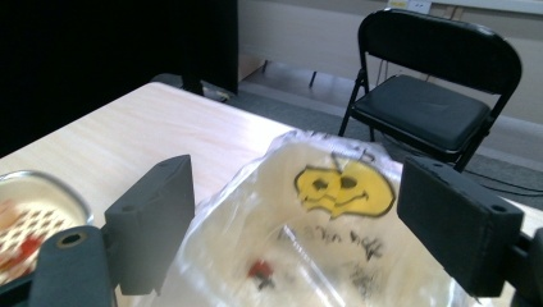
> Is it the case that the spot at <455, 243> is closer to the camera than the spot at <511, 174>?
Yes.
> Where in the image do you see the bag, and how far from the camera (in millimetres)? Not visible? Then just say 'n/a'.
<333, 236>, 305 millimetres
